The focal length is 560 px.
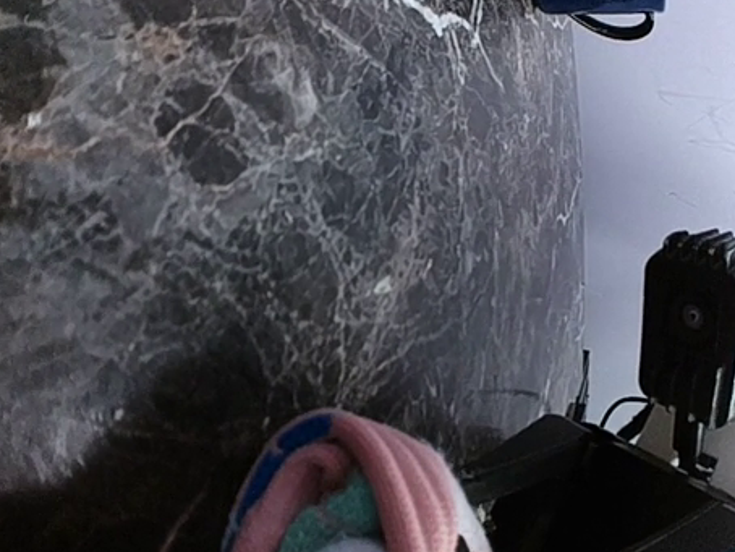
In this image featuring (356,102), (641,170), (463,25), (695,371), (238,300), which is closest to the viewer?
(238,300)

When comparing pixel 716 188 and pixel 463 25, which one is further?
pixel 716 188

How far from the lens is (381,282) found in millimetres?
135

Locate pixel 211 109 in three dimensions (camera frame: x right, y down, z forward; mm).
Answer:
(-24, -25, 81)

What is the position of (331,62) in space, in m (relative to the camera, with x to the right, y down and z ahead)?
(-0.008, -0.045, 0.111)

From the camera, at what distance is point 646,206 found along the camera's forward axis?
0.599 meters

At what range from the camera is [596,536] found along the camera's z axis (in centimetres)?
16.0

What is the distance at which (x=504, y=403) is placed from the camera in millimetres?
258

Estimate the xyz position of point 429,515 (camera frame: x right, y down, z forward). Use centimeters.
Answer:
(0.8, 3.3, 7.2)

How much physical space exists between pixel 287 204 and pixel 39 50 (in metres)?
0.054

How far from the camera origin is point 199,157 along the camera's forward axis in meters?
0.079

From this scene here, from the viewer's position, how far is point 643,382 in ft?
0.535

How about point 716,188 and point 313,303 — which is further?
point 716,188

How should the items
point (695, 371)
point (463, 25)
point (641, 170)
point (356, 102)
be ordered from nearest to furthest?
point (356, 102) < point (695, 371) < point (463, 25) < point (641, 170)

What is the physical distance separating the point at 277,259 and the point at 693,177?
626 millimetres

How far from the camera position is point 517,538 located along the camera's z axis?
0.169 meters

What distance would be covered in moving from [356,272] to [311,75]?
0.145 feet

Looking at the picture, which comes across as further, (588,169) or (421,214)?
(588,169)

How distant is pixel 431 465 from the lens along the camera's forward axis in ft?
0.260

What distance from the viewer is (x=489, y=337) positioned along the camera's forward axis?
228 mm

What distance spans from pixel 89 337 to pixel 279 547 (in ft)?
0.131

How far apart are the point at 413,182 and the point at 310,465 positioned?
0.302 ft
